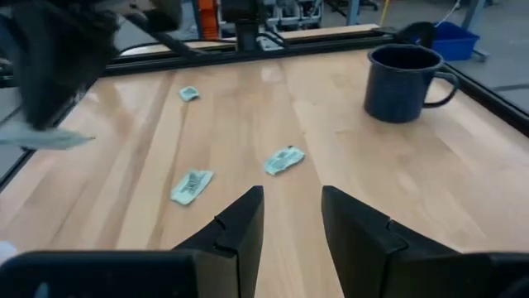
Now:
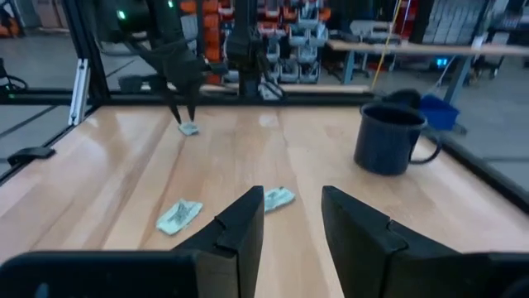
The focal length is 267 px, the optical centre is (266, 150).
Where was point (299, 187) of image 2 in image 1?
[308, 145]
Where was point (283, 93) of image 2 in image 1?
[283, 41]
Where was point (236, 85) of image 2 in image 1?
[234, 39]
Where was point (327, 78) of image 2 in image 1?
[331, 15]
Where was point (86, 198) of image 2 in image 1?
[99, 176]
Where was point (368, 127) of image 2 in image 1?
[377, 74]
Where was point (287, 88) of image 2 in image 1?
[288, 36]
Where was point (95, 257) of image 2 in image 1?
on the gripper
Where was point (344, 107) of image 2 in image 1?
[350, 50]
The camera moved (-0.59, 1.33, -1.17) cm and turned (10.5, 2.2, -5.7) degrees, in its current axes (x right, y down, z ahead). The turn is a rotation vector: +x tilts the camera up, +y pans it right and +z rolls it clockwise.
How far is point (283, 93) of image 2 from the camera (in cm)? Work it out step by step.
Match in image 1: (283, 41)
Lens distortion: small
Corrected for the turn = (283, 41) rotated by (-10.5, -2.2, 5.7) degrees = (280, 96)
Shift in x = 280 - 283 = -3 px, too small to triangulate
Depth ~ 68.2 cm
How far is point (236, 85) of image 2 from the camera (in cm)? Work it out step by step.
Match in image 1: (234, 39)
Lens distortion: small
Corrected for the turn = (234, 39) rotated by (-10.5, -2.2, 5.7) degrees = (234, 90)
Shift in y = 90 - 85 = 5 px, too small to triangulate
Depth ~ 74.8 cm
